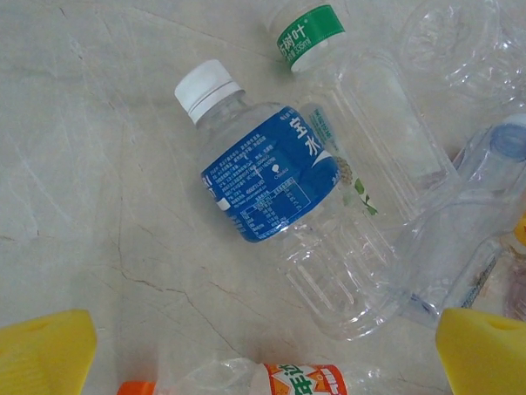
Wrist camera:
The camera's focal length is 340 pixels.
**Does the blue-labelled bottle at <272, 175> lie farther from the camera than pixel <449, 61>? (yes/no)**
No.

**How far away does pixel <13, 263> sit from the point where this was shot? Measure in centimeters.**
I'd say 16.9 centimeters.

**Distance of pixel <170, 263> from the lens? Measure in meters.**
The camera is 0.194 meters from pixel <170, 263>.

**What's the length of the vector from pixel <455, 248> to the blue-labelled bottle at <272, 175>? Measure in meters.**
Just about 0.125 meters.

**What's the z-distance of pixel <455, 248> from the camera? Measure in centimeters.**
20.1 centimeters or so.

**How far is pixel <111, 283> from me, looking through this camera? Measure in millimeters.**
183 millimeters, roughly.

